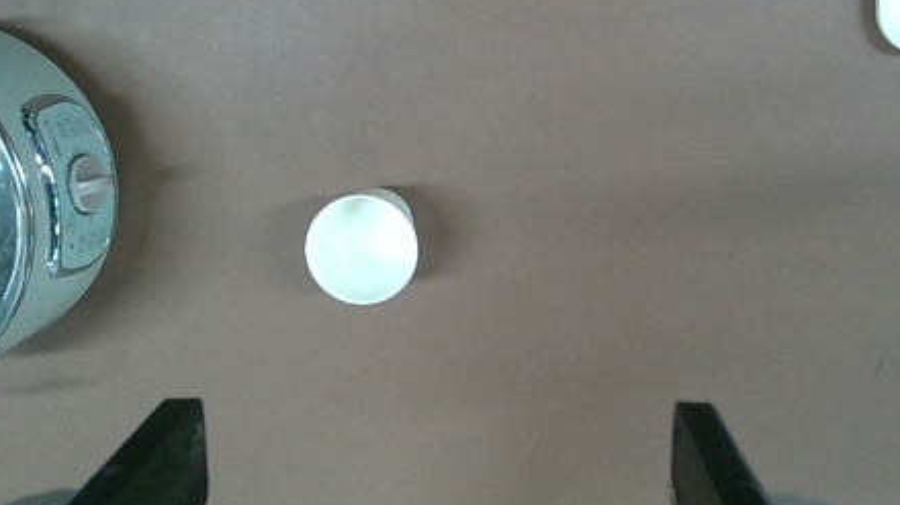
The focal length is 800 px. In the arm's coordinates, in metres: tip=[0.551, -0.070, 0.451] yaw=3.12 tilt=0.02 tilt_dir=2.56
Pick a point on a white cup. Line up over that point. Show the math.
White cup: pixel (363, 244)
Spot straight below the gripper: (468, 169)
Error right in the picture ≈ -0.073 m
Error up in the picture ≈ -0.042 m
Picture right, in the arm's axes = (cos(yaw), sin(yaw)) = (cos(3.12), sin(3.12)) = (-1.000, 0.022)
Picture up, in the arm's axes = (-sin(yaw), cos(yaw)) = (-0.022, -1.000)
Move = error right * picture right + error up * picture up = -0.073 * (-1.000, 0.022) + (-0.042) * (-0.022, -1.000) = (0.074, 0.040) m
Target = tip + move = (0.551, -0.070) + (0.074, 0.040) = (0.625, -0.030) m
Length of the move = sqrt(0.074^2 + 0.040^2) = 0.084 m
Lined up already (within 0.02 m)? 0.084 >= 0.02, so no
